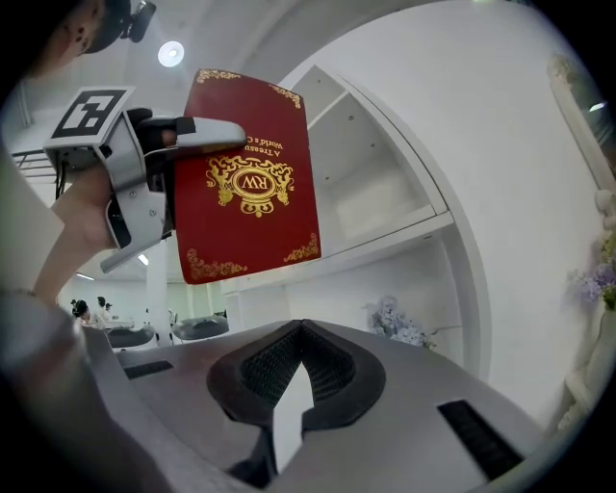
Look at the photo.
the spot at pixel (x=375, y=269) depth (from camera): 16.0 inches.
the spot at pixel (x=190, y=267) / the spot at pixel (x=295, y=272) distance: 8.4 inches.
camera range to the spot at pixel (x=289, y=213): 7.2 inches.
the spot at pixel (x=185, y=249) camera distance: 4.3 inches.
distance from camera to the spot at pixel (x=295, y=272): 11.9 inches.
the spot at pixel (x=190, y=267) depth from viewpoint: 4.4 inches.
